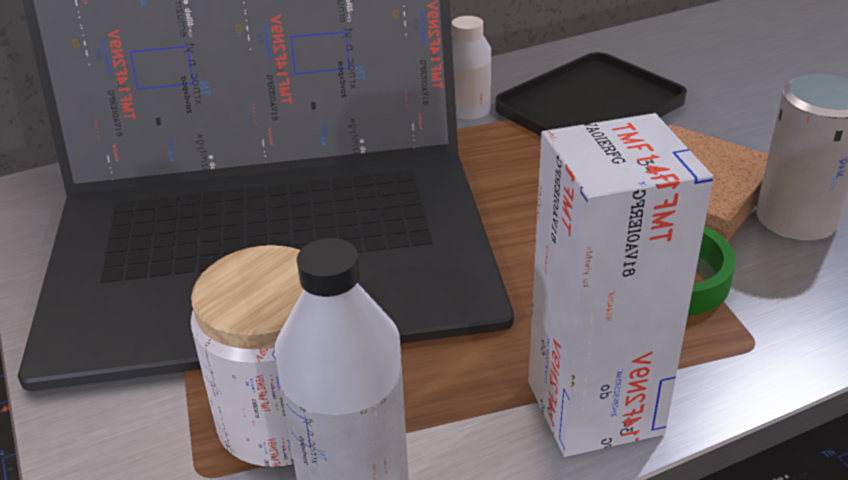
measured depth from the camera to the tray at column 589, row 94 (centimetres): 96.4
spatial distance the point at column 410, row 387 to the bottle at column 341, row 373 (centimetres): 18.8
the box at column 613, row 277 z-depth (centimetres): 50.8
